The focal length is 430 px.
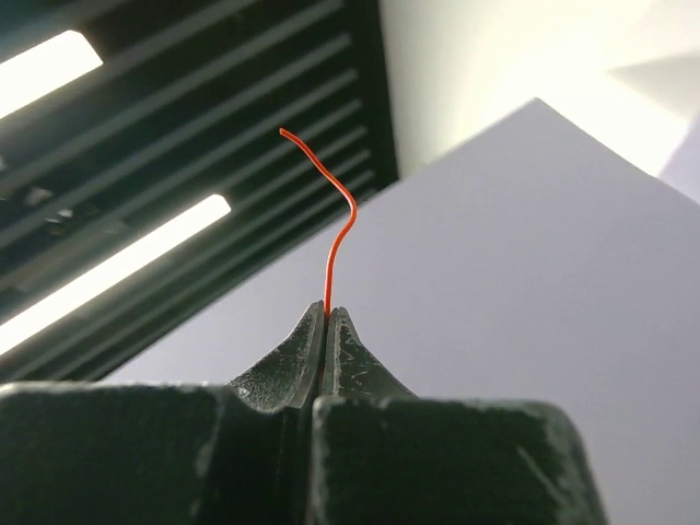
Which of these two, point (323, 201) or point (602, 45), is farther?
point (323, 201)

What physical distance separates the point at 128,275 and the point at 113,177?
54.1 cm

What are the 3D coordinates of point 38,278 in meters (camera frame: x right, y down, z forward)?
(-1.377, 0.058, 1.883)

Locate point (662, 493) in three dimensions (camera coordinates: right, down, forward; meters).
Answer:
(0.457, 0.333, 0.618)

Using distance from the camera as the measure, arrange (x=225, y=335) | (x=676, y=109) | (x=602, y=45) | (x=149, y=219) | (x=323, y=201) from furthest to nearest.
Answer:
1. (x=323, y=201)
2. (x=149, y=219)
3. (x=602, y=45)
4. (x=676, y=109)
5. (x=225, y=335)

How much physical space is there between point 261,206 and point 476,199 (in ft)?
4.93

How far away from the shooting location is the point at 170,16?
1502 mm

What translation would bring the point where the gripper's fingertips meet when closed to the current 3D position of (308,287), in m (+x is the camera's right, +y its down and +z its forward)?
(-0.076, 0.027, 0.738)

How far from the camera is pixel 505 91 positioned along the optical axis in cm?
138.8

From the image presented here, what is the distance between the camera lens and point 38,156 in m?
1.57

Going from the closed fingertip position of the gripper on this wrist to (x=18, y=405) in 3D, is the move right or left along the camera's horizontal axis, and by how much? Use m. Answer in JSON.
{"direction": "left", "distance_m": 0.020}

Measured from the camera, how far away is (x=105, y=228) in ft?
6.00

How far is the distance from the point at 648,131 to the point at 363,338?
85.7 centimetres

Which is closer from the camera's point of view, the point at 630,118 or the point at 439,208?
the point at 439,208

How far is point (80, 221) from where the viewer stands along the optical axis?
71.36 inches

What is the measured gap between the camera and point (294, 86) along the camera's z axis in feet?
6.19

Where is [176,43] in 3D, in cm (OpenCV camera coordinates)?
(-63.0, -81.4, 155.3)

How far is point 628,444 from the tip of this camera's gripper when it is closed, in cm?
71.6

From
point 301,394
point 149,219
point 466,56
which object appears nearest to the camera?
point 301,394

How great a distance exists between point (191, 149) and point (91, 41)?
51.9cm

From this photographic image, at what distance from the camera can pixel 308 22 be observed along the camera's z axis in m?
1.69

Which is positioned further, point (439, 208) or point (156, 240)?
point (156, 240)

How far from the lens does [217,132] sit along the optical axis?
1.85 meters

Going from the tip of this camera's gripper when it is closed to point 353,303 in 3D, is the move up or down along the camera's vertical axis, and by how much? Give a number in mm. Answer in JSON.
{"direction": "down", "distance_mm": 58}

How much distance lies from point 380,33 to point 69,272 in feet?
5.79

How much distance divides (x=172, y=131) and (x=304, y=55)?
2.056ft

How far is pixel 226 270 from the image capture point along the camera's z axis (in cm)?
240.7
